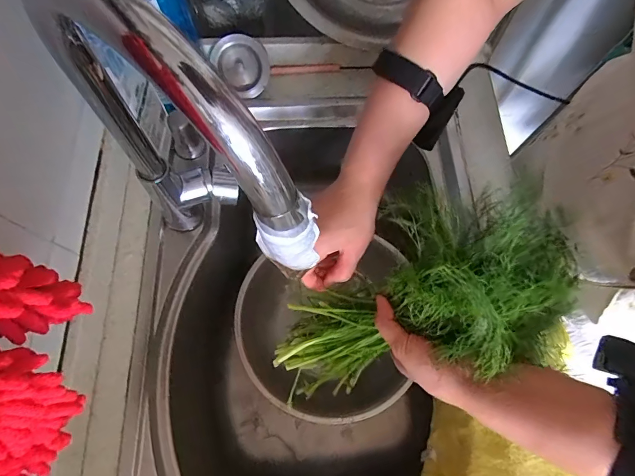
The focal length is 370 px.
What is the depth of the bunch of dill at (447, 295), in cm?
34.3
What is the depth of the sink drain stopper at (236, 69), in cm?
53.4
